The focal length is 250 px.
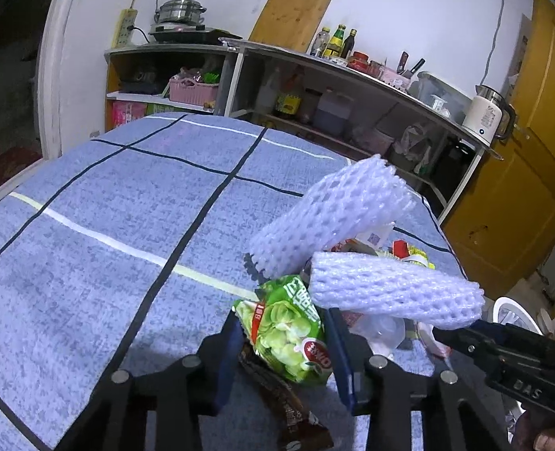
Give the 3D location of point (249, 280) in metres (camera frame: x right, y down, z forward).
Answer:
(-0.020, 0.039, 0.171)

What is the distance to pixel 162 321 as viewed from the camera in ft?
0.418

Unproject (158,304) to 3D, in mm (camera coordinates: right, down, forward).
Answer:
(-75, 47, 135)

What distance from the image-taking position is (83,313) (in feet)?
0.360

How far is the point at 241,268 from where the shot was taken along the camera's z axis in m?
0.178

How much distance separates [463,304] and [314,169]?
0.944ft

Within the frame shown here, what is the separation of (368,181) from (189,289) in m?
0.127

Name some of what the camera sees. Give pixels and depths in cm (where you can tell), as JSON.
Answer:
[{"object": "yellow door", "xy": [526, 168]}, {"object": "green snack packet", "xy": [289, 336], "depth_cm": 10.5}, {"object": "blue tablecloth", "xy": [87, 223], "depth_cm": 16.5}, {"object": "brown wrapper", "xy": [291, 424], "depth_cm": 9.1}]

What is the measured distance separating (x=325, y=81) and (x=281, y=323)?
1228mm

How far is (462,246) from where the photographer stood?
3.393 ft

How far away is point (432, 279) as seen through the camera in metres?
0.116

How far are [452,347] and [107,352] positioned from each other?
227 mm

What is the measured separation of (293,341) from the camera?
0.103m

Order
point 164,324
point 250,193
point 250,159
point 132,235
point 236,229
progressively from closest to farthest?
point 164,324, point 132,235, point 236,229, point 250,193, point 250,159

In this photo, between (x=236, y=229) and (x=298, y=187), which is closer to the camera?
(x=236, y=229)

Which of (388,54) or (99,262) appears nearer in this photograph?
(99,262)

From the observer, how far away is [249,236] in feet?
0.681

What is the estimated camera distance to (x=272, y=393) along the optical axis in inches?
4.26
